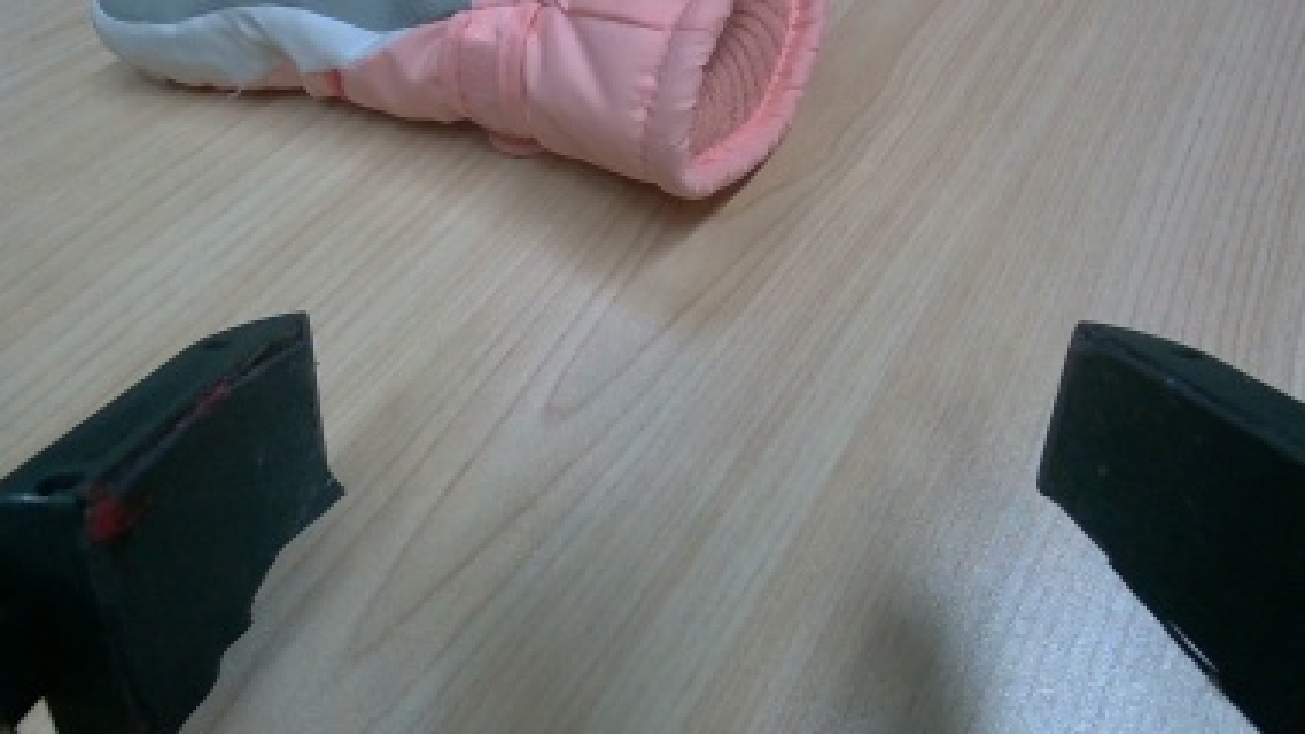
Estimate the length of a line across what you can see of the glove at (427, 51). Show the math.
True size ≈ 18.4 cm
Endpoints: (118, 51), (814, 51)
Size in the image = 814 - 118 = 696 px
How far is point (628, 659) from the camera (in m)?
0.110
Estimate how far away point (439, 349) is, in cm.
14.8
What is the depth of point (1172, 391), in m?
0.071
